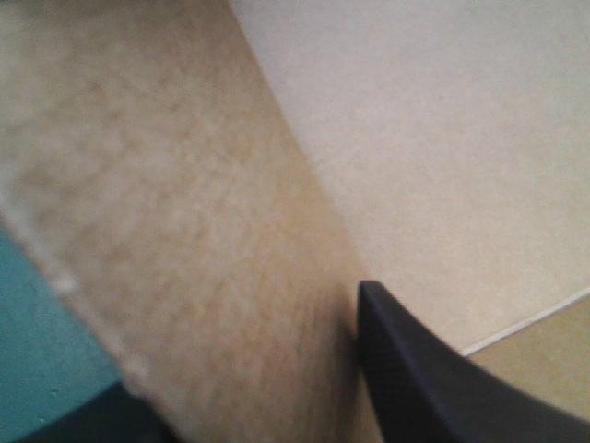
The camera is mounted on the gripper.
**Question:** how far apart pixel (x=193, y=184) and pixel (x=325, y=107)
In centimeters, please.
**Answer:** 10 cm

**Question:** How much distance separates the camera from pixel (x=535, y=227)? In centimeters, please.
**Answer:** 19 cm

**Question:** Checking: how far is pixel (x=177, y=212) from pixel (x=535, y=227)? In centimeters, please.
**Answer:** 16 cm

**Question:** How far does pixel (x=500, y=192) lie from the point of view of this shot? In centimeters, please.
**Answer:** 18 cm

